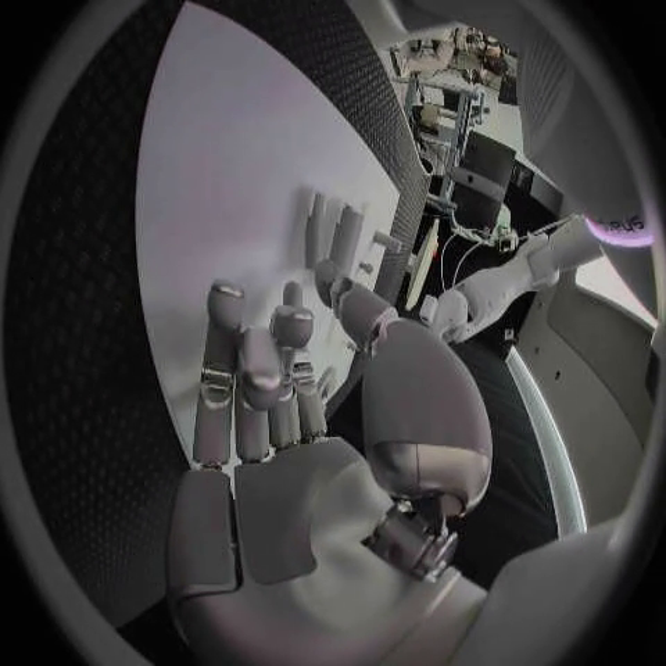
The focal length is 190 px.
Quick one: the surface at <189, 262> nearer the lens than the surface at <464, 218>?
yes

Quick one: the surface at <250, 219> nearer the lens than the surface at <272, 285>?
yes

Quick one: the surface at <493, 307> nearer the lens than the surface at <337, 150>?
no

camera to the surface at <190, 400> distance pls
11.3 cm

